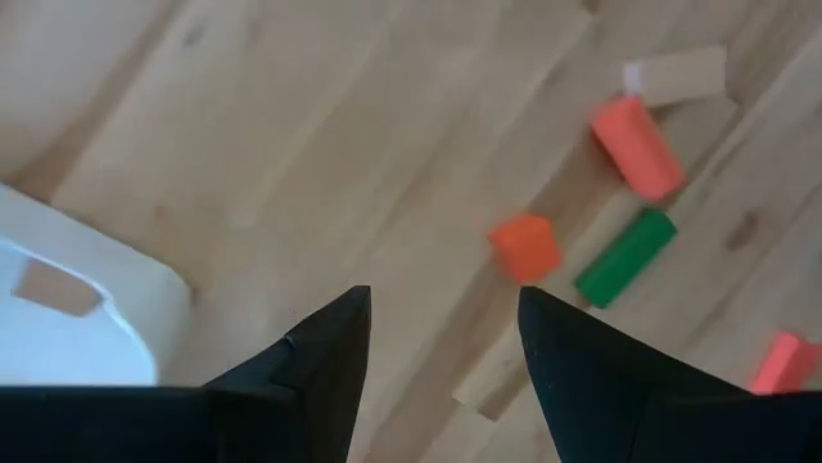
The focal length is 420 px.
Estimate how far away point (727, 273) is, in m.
0.311
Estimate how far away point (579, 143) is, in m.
0.266
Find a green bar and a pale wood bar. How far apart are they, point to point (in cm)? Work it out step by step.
Green bar: pixel (627, 255), depth ≈ 27.5 cm
Pale wood bar: pixel (678, 75), depth ≈ 25.4 cm
Difference in the image plane ≈ 11.4 cm
Depth difference = 27.5 - 25.4 = 2.1 cm
Straight-line distance = √(difference in the image plane² + depth difference²) = √(11.4² + 2.1²) = 11.6 cm
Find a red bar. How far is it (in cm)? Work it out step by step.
Pixel: (635, 145)
Opposite edges: (608, 103), (667, 195)
Size in pixels = √((667 - 608)² + (195 - 103)²) = 109 px
Real size ≈ 6.8 cm
Depth = focal length · real size / size in pixels = 420 · 6.8 / 109 = 26.2 cm
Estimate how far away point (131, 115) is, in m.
0.218
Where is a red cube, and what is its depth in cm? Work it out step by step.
Pixel: (525, 245)
Opposite edges: (515, 217), (538, 280)
Size in pixels = √((538 - 515)² + (280 - 217)²) = 67 px
Real size ≈ 4.1 cm
Depth = focal length · real size / size in pixels = 420 · 4.1 / 67 = 25.7 cm
